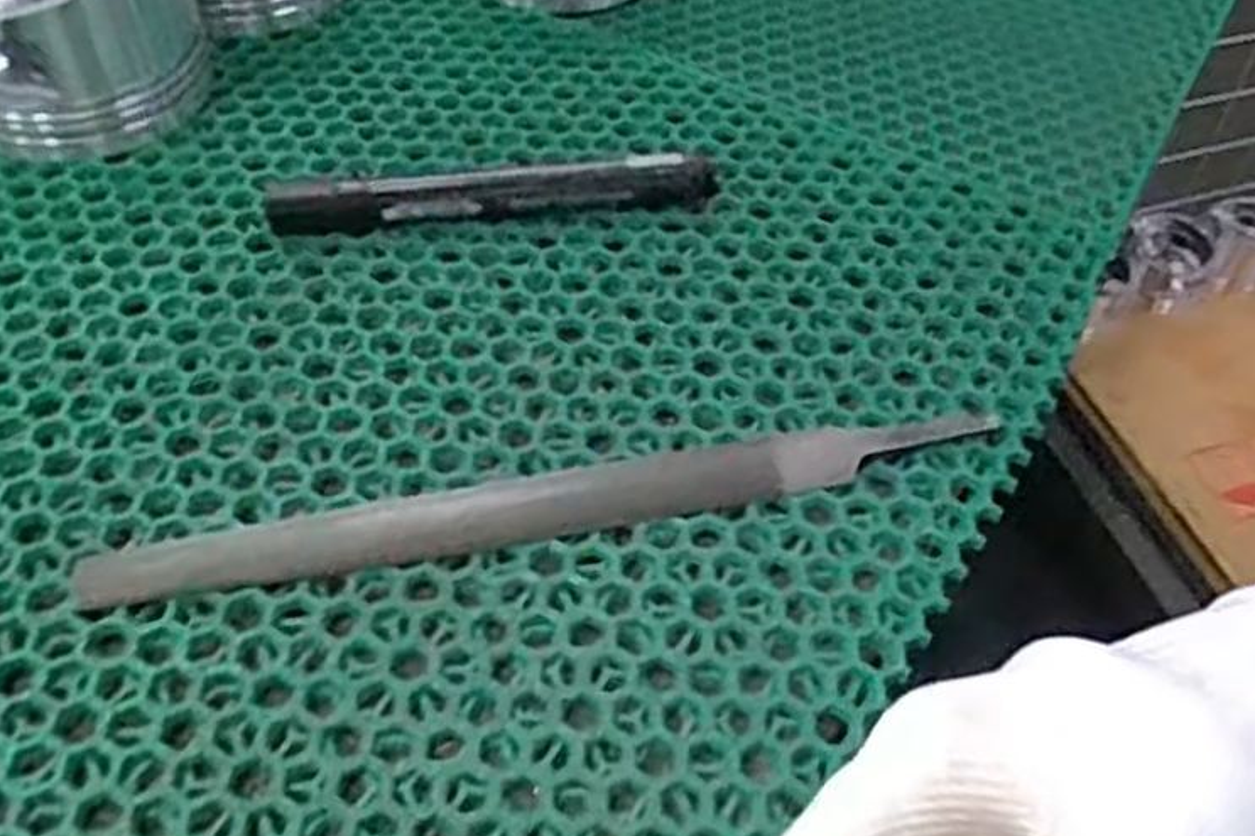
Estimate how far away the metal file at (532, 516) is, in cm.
30.7
